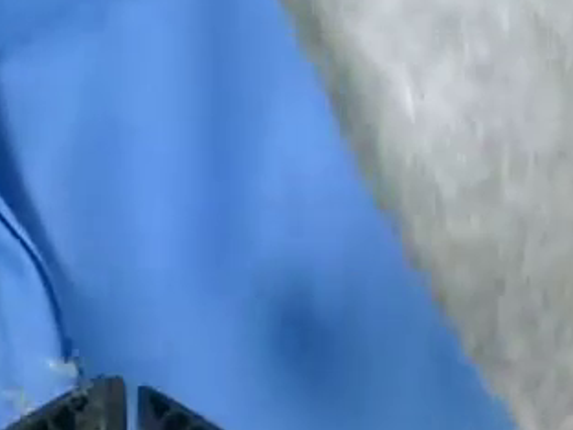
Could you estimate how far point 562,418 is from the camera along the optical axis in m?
0.221

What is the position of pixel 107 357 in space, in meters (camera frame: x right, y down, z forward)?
(-0.041, 0.033, 0.187)

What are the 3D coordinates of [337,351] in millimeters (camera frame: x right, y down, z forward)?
(12, 34, 206)

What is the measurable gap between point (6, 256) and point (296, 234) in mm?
68

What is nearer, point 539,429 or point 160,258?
point 160,258

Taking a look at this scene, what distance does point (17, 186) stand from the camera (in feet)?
0.601

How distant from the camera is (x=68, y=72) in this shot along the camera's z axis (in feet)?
0.600

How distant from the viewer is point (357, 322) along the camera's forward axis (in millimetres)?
205

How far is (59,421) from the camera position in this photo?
0.117 meters

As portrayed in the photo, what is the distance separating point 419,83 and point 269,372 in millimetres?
77

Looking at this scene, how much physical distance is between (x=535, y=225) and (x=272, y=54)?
77mm

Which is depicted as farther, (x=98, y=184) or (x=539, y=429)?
(x=539, y=429)

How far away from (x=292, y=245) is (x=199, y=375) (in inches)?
1.55

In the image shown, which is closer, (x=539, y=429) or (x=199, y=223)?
(x=199, y=223)

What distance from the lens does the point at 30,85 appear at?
0.182m

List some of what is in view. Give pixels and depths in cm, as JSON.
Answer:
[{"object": "blue shirt", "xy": [184, 195], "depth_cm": 19.2}]

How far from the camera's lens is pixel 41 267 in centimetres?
17.9

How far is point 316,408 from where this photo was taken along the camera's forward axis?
0.207 metres
